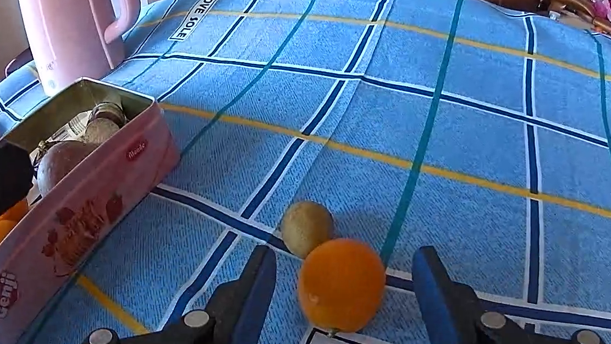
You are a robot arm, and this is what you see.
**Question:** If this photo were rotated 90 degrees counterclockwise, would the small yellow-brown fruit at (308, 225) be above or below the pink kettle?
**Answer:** Above

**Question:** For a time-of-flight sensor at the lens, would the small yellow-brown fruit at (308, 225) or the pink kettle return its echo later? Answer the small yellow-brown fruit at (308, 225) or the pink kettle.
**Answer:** The pink kettle

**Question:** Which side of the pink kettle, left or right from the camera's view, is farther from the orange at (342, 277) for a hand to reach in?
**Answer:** Left

